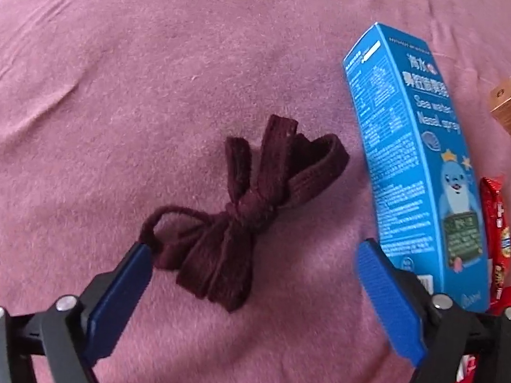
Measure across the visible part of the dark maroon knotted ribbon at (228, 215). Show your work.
Physical size ~ 9.4 cm
Edges: (177, 284), (297, 124)
Size in the image = sqrt((297 - 177)**2 + (284 - 124)**2) = 200 px
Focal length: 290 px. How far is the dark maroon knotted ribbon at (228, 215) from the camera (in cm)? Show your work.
Depth = focal length * physical size / size in the image = 290 * 9.4 / 200 = 13.6 cm
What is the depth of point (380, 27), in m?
0.146
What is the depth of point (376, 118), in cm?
15.5
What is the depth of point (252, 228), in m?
0.134
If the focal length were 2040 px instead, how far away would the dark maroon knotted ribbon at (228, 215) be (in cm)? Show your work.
Depth = focal length * physical size / size in the image = 2040 * 9.4 / 200 = 95.9 cm
